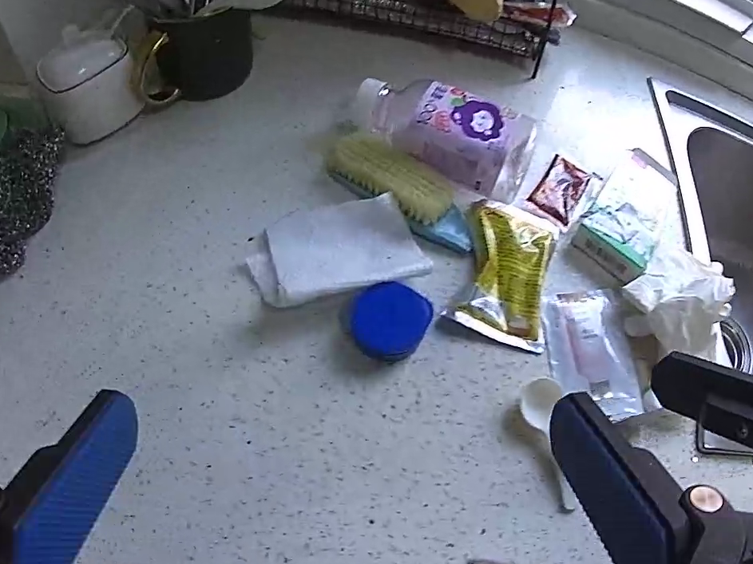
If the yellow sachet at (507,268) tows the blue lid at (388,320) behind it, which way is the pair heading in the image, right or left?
right
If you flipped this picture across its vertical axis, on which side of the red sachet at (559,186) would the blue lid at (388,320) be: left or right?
right
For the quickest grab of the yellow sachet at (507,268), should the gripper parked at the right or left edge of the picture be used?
right
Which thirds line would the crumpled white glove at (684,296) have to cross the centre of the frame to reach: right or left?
left
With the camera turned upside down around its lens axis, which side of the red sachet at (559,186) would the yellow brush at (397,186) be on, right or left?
right
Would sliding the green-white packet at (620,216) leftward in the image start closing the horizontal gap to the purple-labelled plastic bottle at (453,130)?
yes
